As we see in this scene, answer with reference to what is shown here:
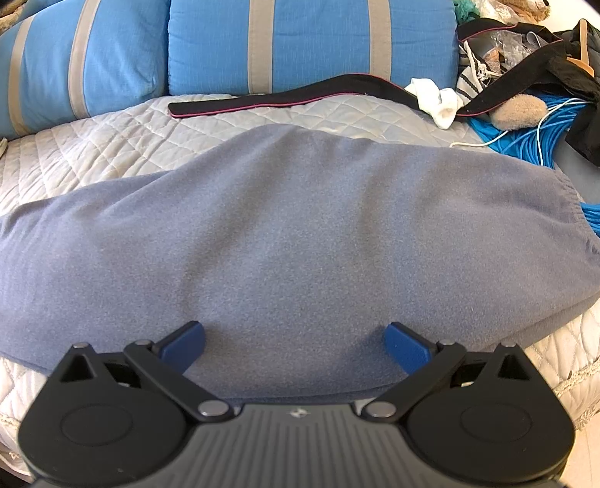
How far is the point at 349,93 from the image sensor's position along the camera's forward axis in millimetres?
426

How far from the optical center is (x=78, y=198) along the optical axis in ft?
0.557

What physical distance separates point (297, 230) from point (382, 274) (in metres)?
0.049

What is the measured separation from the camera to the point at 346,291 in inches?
5.14

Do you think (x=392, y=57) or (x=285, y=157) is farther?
(x=392, y=57)

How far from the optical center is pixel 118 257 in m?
0.144

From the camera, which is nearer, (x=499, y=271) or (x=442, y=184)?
(x=499, y=271)

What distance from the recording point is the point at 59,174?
0.872 ft

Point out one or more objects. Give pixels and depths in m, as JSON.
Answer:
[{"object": "grey-blue fleece garment", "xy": [299, 235], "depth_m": 0.148}, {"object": "quilted bed cover", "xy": [106, 150], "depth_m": 0.304}, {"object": "black strap", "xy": [283, 98], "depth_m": 0.427}]

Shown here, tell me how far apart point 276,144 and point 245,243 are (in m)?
0.104

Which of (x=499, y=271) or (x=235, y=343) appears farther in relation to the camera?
(x=499, y=271)

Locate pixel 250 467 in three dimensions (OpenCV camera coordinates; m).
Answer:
(-0.009, 0.038, 0.038)

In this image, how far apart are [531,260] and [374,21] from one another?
1.619 feet

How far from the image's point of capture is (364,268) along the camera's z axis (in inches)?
5.44

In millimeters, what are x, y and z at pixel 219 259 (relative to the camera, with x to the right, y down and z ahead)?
(-44, 8, 150)

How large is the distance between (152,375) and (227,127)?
1.199 ft

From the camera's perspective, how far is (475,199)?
19.6cm

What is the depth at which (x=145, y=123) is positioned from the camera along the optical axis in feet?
1.241
